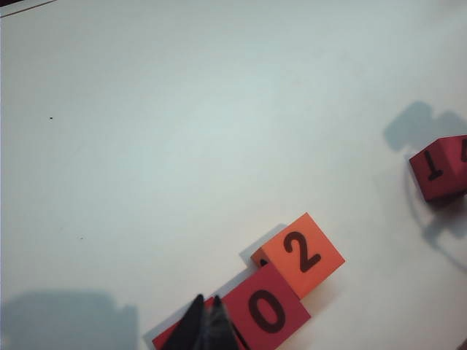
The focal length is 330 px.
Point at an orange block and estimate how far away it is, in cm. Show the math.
Location: (300, 251)
Edges: (278, 234), (319, 282)
Span in the image = √((319 - 278)² + (282 - 234)²) = 63 px
Physical span ≈ 4.8 cm
Depth = focal length · physical span / span in the image = 330 · 4.8 / 63 = 25.1 cm
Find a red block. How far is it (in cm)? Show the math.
Location: (440, 164)
Edges: (436, 140), (449, 195)
Span in the image = √((449 - 436)² + (195 - 140)²) = 57 px
Physical span ≈ 5.6 cm
Depth = focal length · physical span / span in the image = 330 · 5.6 / 57 = 32.4 cm
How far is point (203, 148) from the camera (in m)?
0.35
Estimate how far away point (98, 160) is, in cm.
32.8
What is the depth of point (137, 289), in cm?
28.7
